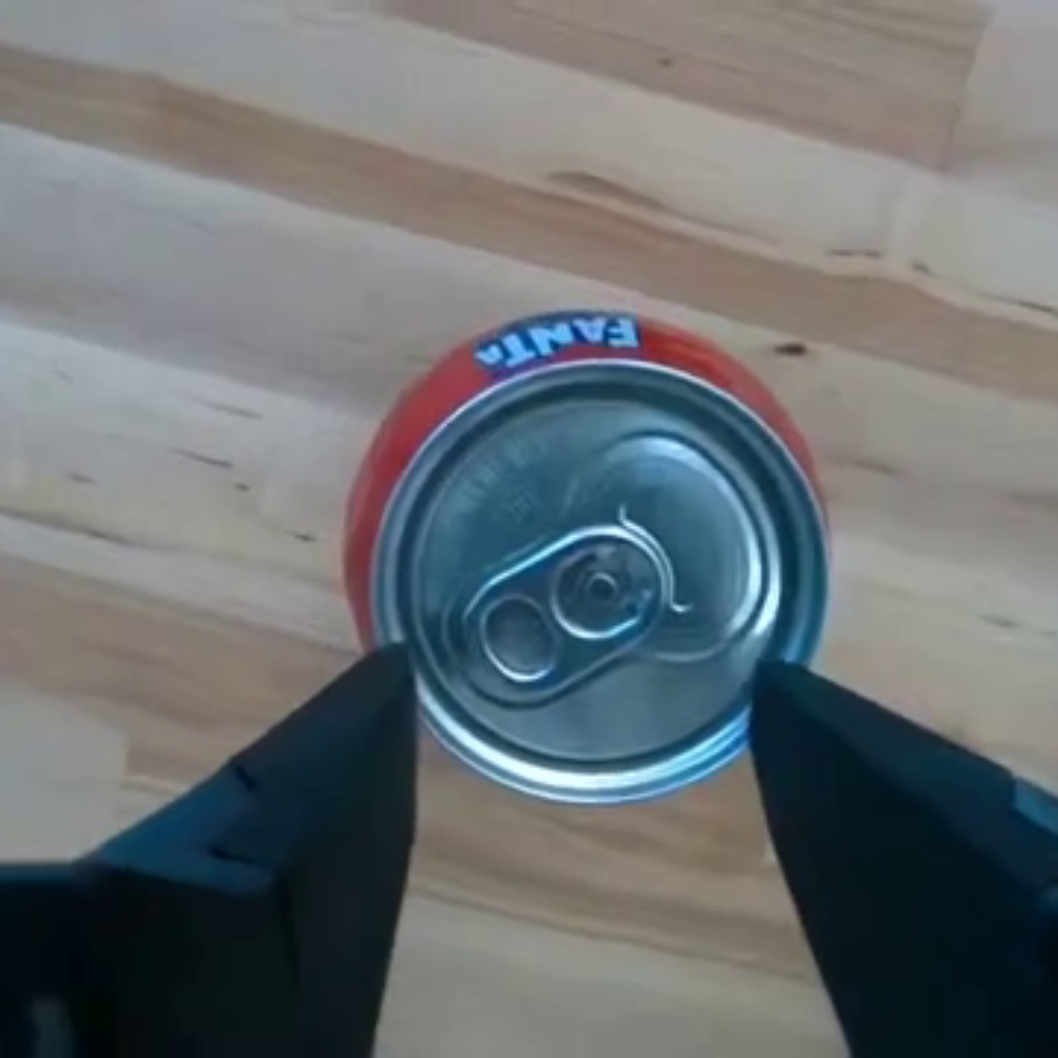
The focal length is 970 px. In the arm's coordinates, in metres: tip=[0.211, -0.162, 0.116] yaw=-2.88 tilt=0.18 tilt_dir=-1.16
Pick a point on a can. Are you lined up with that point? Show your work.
Can: at (592, 533)
Spot straight below the gripper: (609, 682)
Offset right in the image ≈ -0.003 m
Offset up in the image ≈ 0.017 m
Image right, in the arm's axes = (cos(yaw), sin(yaw)) = (cos(-2.88), sin(-2.88)) = (-0.966, -0.259)
Image up, in the arm's axes = (-sin(yaw), cos(yaw)) = (0.259, -0.966)
Move = offset right · image right + offset up · image up = -0.003 · (-0.966, -0.259) + 0.017 · (0.259, -0.966) = (0.007, -0.016) m
New position = tip + move = (0.211, -0.162) + (0.007, -0.016) = (0.218, -0.178) m
Length of the move = √(0.007² + (-0.016)²) = 0.017 m
Lined up (within 0.02 m)? 0.017 < 0.02, so yes
